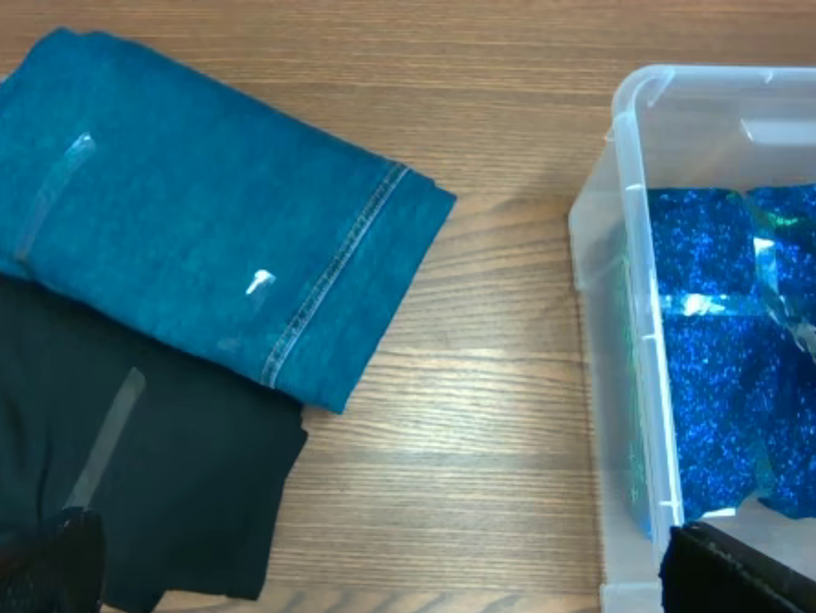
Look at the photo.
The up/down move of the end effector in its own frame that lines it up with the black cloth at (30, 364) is 0.109 m down.
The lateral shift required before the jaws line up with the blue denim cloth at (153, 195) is 0.152 m left.
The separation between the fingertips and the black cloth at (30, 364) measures 0.355 m.
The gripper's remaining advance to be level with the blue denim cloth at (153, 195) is 0.310 m.
